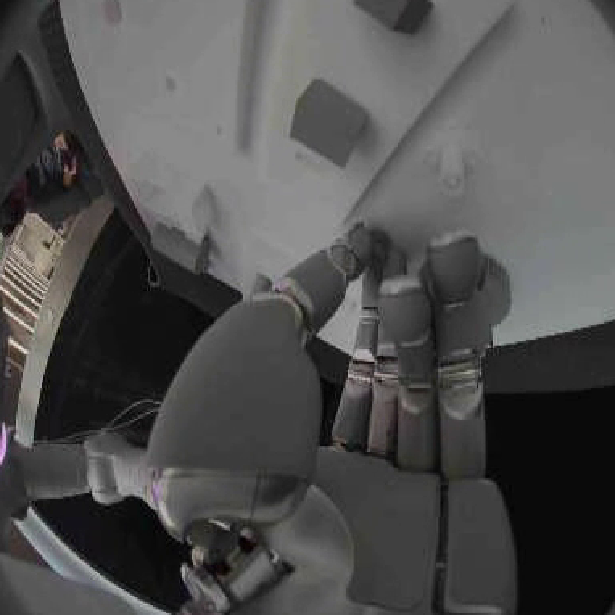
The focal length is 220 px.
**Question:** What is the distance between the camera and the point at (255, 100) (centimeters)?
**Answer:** ~8.5 cm

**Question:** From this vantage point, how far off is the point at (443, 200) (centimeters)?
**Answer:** ~8.5 cm

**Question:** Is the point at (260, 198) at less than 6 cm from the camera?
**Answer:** No

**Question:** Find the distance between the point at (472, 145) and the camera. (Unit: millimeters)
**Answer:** ~60 mm

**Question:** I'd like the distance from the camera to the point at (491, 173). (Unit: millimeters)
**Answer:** ~62 mm

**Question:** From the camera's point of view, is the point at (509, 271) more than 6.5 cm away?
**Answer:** Yes

